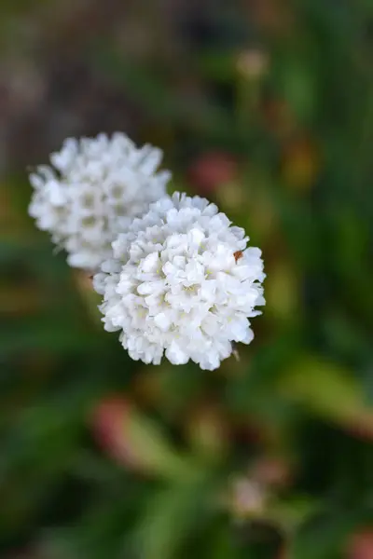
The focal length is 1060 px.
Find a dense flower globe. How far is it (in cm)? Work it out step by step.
Location: (181, 284)
Edge pixels: (158, 362), (201, 198)
Size in the image = √((201 − 158)² + (362 − 198)²) = 170 px
True size ≈ 2.5 cm
Distance from the camera = focal length × true size / size in the image = 1060 × 2.5 / 170 = 15.6 cm
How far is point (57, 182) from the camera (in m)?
0.18
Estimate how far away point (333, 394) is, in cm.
23.3
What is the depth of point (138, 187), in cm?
17.8
